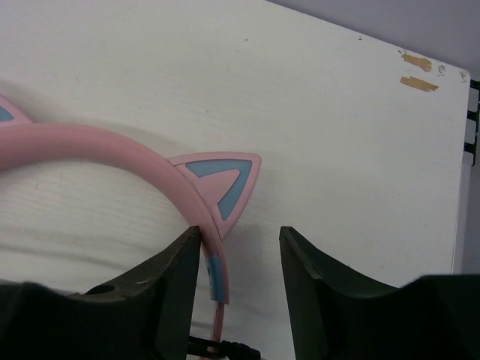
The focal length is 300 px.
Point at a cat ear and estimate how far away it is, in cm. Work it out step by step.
Location: (222, 176)
Edges: (200, 196), (259, 156)
Span in pixels = sqrt((259 - 200)^2 + (196 - 156)^2) = 71 px
Real span: about 3.8 cm
Depth = focal length * real span / span in pixels = 300 * 3.8 / 71 = 16.1 cm
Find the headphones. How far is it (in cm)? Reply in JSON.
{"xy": [208, 185], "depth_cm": 15.5}
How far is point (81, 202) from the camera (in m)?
0.171
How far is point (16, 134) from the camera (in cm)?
14.9
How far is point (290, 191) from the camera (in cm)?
19.3
